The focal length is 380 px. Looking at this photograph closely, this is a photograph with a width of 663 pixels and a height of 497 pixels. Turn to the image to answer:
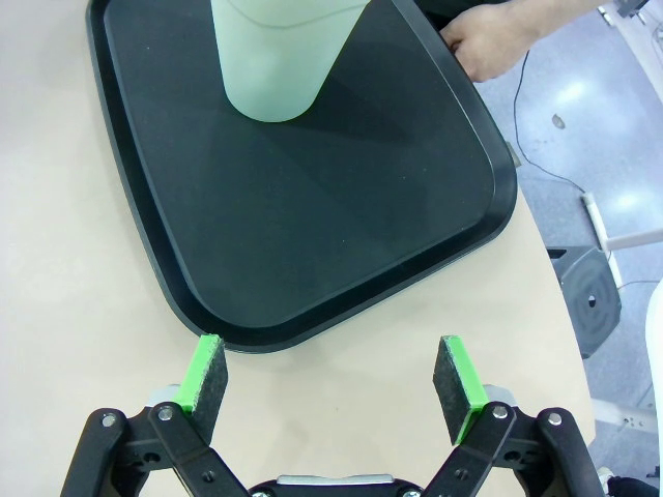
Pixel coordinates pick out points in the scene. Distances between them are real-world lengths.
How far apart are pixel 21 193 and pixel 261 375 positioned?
21.9 centimetres

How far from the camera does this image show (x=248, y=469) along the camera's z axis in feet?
0.699

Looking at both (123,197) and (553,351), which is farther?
(553,351)

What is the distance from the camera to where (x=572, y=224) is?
1.252m

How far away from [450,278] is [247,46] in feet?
0.659

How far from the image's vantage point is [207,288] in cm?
22.3

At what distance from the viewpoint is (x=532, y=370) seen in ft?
0.881

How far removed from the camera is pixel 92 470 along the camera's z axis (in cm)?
6.5

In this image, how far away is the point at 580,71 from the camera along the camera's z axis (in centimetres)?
142.5

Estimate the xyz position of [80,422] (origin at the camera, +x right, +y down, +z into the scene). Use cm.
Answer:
(-16.9, 11.1, 19.2)

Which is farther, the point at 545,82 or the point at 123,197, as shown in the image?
the point at 545,82

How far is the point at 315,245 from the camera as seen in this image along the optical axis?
9.48 inches

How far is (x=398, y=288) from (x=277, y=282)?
7.7 cm

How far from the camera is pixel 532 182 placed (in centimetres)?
122.8

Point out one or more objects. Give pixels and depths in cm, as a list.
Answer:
- tumbler (281, 57): 16.6 cm

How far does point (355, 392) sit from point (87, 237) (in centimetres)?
20.6

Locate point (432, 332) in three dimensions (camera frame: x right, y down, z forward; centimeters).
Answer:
(7.0, 5.3, 25.3)

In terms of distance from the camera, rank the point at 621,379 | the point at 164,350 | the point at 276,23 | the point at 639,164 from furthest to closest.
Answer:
the point at 639,164
the point at 621,379
the point at 164,350
the point at 276,23
